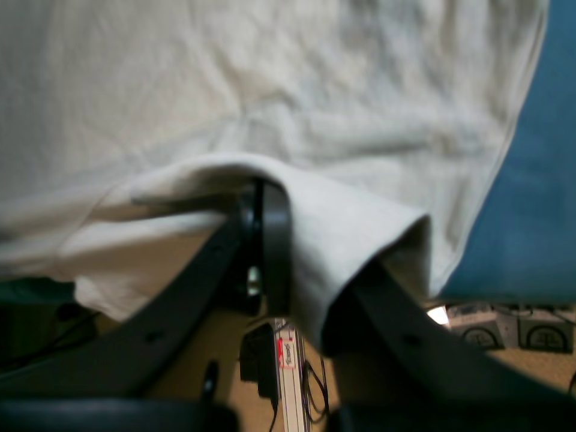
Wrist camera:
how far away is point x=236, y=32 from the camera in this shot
approximately 21.5cm
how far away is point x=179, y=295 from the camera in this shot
approximately 6.9cm
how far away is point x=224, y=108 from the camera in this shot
approximately 21.6cm
